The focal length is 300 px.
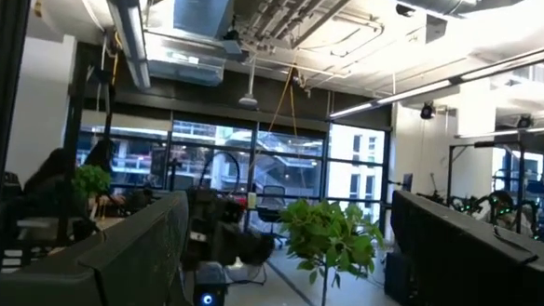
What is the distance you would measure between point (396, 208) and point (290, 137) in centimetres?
462.5

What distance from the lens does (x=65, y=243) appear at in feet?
5.159

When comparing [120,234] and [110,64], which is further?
[110,64]

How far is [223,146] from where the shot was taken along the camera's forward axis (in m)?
4.466

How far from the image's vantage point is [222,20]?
3.155m

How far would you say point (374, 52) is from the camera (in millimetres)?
3738

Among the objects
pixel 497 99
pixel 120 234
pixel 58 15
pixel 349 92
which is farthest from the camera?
pixel 349 92

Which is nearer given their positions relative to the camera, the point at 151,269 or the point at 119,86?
the point at 151,269

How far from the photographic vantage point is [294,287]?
133.03 inches

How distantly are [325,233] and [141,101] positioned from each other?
4.150 meters

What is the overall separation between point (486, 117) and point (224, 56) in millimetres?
3603

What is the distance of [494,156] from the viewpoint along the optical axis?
398.5cm

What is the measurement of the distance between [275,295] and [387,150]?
299.0cm

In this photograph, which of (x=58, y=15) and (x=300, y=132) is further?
(x=300, y=132)

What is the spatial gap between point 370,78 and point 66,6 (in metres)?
3.781

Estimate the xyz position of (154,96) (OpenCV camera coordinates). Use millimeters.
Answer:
(-1667, -804, 4260)

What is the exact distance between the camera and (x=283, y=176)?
15.144 ft

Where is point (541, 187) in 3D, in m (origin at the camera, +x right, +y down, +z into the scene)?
(3.299, 0.422, 3.714)

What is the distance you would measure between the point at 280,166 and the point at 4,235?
3.488m

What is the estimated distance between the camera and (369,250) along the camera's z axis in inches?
23.99

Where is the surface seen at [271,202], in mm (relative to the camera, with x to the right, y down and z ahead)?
(-8, 734, 4511)

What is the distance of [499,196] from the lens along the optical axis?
2.707 metres

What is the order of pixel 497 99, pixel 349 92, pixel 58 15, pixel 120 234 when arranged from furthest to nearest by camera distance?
pixel 349 92 > pixel 497 99 > pixel 58 15 > pixel 120 234
